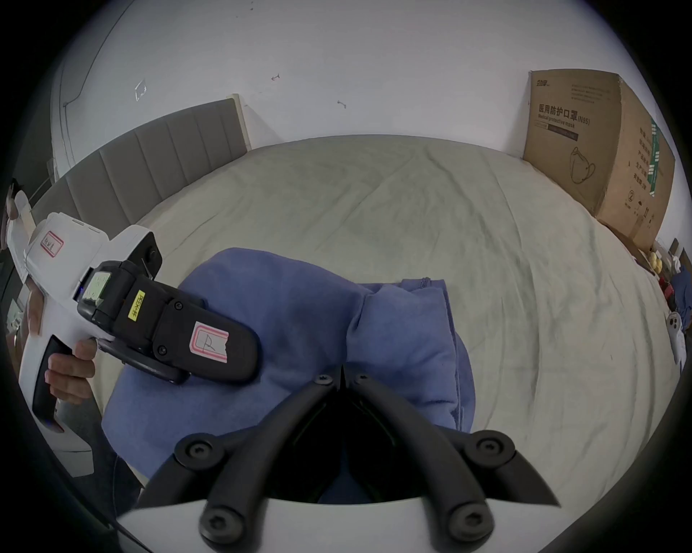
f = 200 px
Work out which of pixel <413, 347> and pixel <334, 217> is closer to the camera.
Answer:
pixel <413, 347>
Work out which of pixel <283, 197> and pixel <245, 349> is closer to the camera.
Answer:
pixel <245, 349>
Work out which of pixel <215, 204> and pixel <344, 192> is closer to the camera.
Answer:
pixel <344, 192>
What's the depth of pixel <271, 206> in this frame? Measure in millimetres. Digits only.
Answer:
302
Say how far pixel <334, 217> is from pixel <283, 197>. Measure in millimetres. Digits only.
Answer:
131
